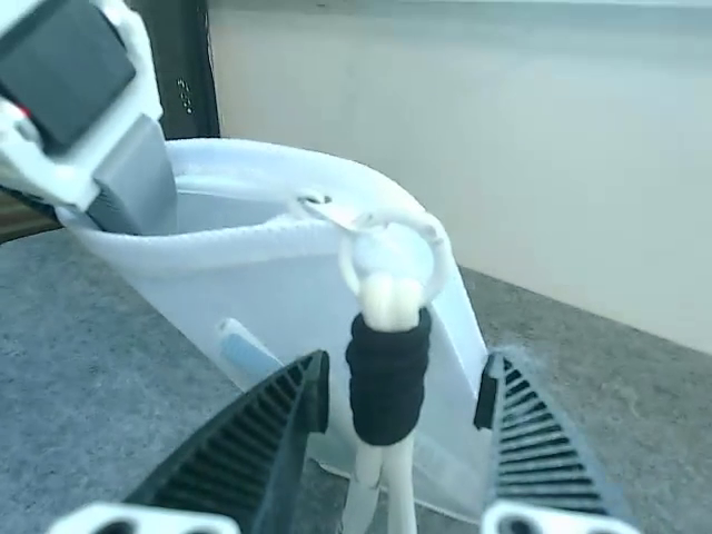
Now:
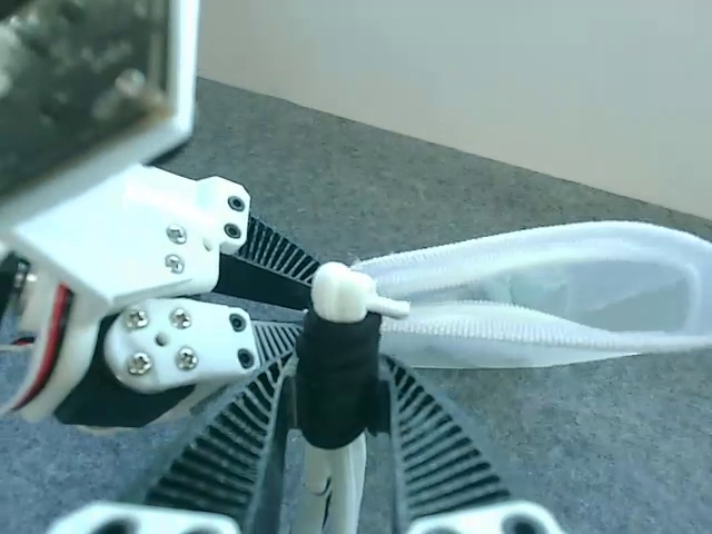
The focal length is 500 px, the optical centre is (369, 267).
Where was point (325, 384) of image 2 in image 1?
moved
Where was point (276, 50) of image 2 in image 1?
[441, 209]
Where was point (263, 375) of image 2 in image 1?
on the gripper
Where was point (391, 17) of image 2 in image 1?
[591, 180]
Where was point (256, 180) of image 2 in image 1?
hidden
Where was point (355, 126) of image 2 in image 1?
[529, 301]
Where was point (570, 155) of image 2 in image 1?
out of view
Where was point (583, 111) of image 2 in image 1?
out of view
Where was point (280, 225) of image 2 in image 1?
hidden
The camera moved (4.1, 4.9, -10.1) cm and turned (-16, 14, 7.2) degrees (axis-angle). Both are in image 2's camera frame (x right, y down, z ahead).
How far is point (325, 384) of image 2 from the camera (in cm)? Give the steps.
In image 1: it moved, so can't triangulate
Depth by eye ≈ 10.7 cm
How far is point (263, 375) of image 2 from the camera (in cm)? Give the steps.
In image 1: it moves with the camera, so can't triangulate
Depth by eye ≈ 10.9 cm
